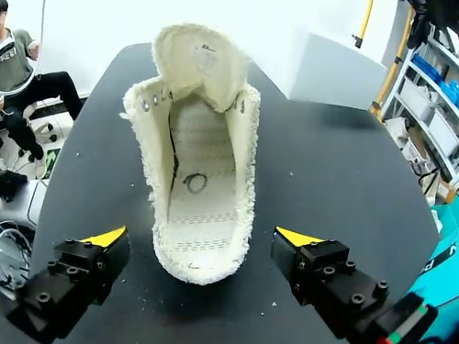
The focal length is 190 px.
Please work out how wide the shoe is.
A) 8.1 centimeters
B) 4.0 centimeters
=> A) 8.1 centimeters
